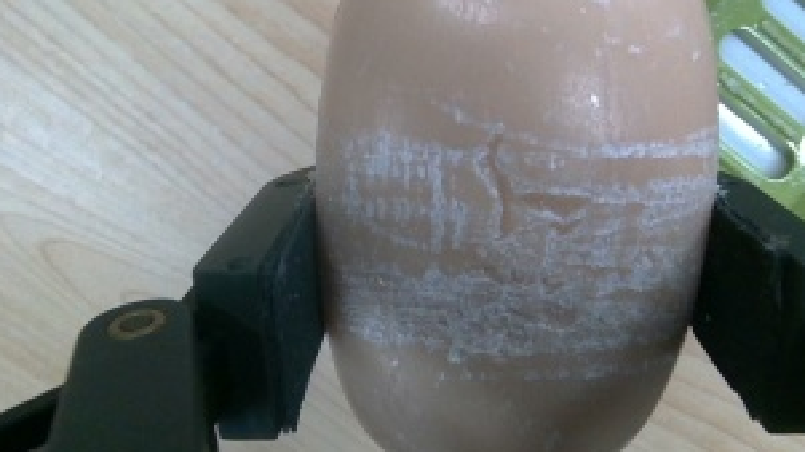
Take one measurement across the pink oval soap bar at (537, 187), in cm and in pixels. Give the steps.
Physical span ~ 5.6 cm
Edges: (316, 187), (715, 187)
Span in the image = 715 - 316 = 399 px
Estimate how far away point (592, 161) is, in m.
0.072
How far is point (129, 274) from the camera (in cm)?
19.1
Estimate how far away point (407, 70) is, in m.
0.072
